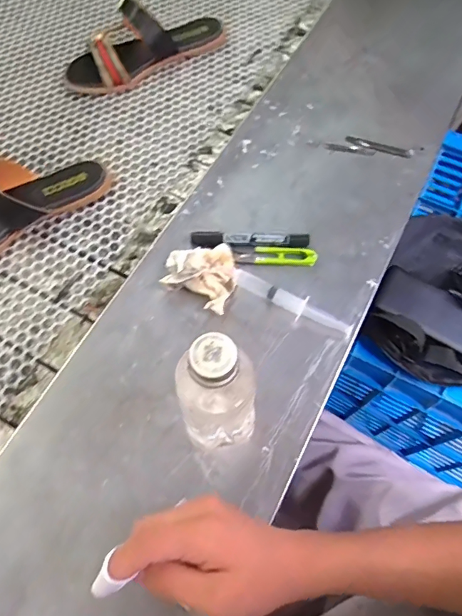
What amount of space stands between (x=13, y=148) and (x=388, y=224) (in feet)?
1.652

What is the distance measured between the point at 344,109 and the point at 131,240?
0.345 metres

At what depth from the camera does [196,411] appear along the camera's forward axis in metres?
0.304

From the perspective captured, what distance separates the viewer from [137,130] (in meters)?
0.622

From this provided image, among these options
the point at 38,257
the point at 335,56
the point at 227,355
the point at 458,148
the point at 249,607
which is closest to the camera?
the point at 227,355

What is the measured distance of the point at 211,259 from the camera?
472 mm

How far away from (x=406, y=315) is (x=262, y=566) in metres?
0.344

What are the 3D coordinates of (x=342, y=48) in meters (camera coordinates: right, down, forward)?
(0.163, -0.380, 0.643)

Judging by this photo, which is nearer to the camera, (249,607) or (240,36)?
(249,607)

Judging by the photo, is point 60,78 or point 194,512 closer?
point 194,512

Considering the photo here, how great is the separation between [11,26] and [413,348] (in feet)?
2.636

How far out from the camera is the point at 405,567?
1.130 ft

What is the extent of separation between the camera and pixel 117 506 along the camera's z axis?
1.270ft

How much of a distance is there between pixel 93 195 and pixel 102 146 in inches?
3.55

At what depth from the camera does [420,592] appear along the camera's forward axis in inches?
13.63

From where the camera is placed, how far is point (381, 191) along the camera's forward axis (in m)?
0.530

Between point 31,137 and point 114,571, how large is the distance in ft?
1.829

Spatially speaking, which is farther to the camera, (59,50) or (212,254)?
(59,50)

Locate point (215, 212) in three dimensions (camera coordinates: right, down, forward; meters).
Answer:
(-0.018, -0.112, 0.519)

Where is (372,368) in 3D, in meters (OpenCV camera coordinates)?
(0.182, 0.077, 0.564)

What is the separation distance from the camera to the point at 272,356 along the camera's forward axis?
1.484 feet

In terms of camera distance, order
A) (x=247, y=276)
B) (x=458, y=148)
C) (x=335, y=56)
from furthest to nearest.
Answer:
1. (x=458, y=148)
2. (x=335, y=56)
3. (x=247, y=276)

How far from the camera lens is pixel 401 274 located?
0.563 m
